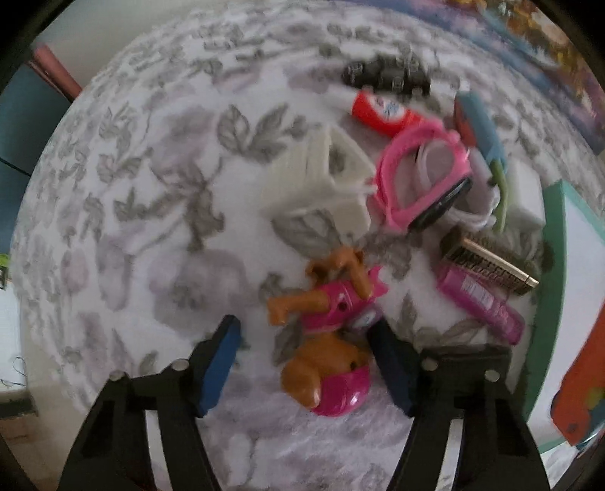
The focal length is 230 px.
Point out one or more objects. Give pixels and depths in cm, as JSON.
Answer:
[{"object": "red tube", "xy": [384, 113], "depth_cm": 11.9}, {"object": "toy dog", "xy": [325, 329], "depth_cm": 9.8}, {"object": "flowered bedspread", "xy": [151, 212], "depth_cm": 14.0}, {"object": "pink tube", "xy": [480, 304], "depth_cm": 10.3}]

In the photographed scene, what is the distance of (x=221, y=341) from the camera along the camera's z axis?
0.092 m

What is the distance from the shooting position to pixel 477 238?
0.315 ft

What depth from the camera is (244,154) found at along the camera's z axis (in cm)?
14.0

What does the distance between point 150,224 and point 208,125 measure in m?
0.087

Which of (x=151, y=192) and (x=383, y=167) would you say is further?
(x=151, y=192)

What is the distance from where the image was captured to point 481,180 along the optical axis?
9.4cm

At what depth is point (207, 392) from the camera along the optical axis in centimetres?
6.9

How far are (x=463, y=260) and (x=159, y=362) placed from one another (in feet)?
0.642

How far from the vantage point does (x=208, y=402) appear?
68 mm

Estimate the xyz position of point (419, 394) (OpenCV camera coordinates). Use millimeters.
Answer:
(39, 45, 60)

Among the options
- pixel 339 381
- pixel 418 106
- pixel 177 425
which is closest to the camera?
pixel 177 425

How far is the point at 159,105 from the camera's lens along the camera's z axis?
0.161m

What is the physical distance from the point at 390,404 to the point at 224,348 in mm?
98

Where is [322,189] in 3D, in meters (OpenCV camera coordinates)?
(0.008, -0.025, 0.081)

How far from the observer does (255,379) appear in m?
0.118

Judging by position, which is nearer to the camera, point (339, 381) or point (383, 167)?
point (339, 381)

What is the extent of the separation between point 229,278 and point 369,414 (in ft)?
0.377
